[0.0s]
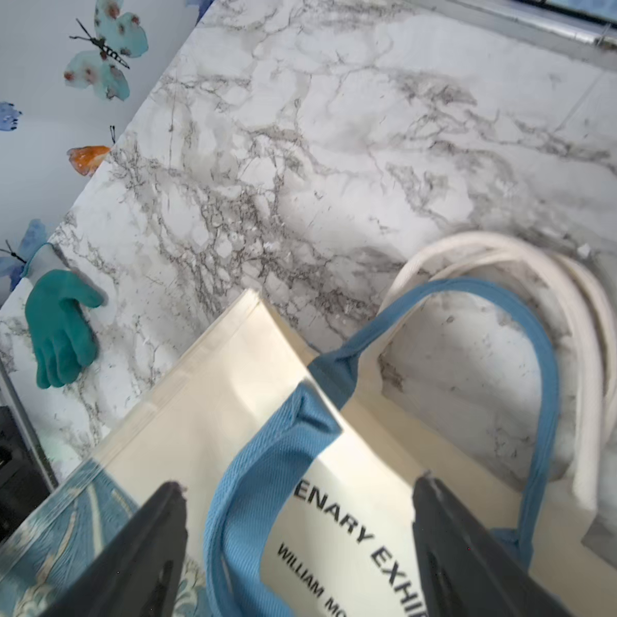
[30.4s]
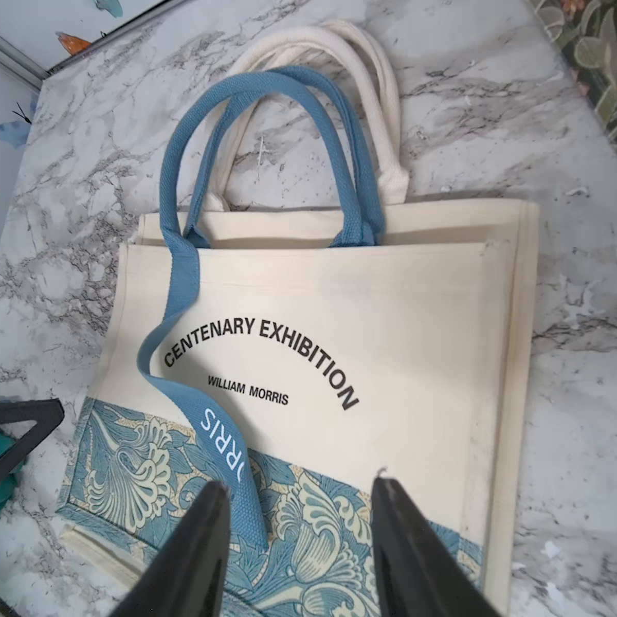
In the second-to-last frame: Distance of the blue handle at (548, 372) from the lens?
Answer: About 10.8 in.
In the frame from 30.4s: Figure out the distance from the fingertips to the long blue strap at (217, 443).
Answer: The fingertips are 7.1 in from the long blue strap at (217, 443).
